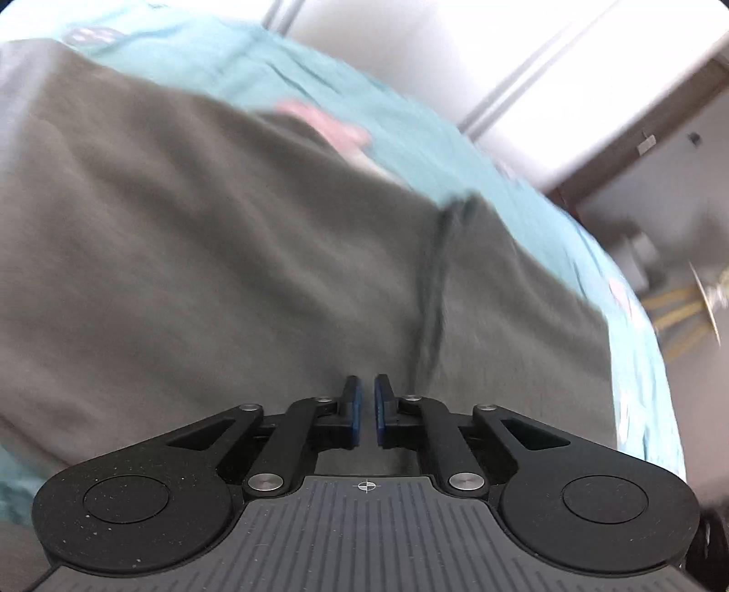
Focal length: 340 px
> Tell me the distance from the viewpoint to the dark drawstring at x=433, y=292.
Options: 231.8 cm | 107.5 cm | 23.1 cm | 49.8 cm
23.1 cm
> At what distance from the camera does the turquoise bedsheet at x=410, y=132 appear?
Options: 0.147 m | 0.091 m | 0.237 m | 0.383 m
0.383 m
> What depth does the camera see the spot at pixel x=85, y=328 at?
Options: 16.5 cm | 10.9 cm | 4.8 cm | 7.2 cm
10.9 cm
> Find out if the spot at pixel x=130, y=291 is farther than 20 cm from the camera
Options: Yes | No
No
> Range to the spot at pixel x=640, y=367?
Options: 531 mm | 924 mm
531 mm
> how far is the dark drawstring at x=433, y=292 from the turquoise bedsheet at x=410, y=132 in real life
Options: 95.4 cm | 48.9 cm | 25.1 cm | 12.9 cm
25.1 cm
